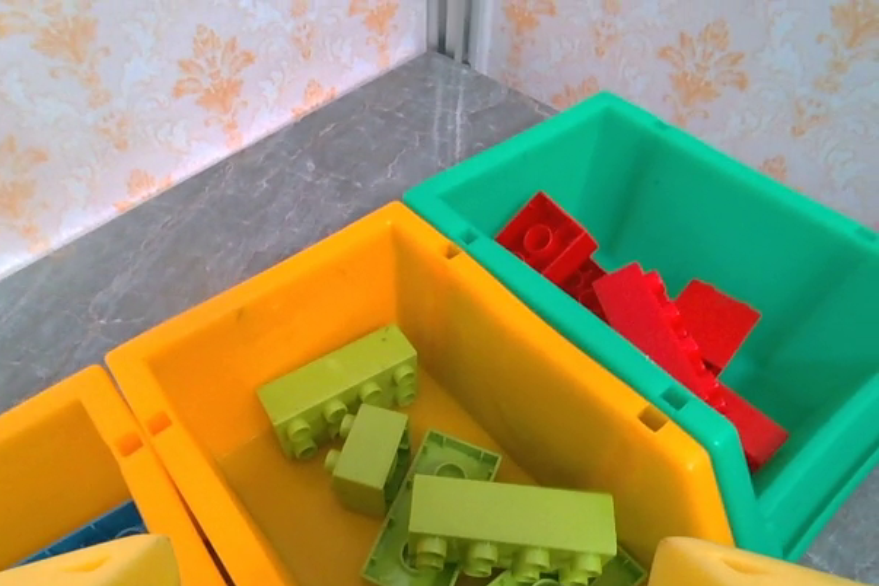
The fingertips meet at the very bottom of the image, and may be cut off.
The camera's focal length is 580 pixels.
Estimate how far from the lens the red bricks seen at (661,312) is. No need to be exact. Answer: 207 mm
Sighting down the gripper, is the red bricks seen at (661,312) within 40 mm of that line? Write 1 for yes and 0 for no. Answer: 0
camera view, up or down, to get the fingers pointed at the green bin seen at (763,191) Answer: up
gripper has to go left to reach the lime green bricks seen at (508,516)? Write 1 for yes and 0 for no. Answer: 0
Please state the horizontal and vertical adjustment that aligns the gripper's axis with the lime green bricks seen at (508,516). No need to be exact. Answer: 30 mm right, 52 mm down
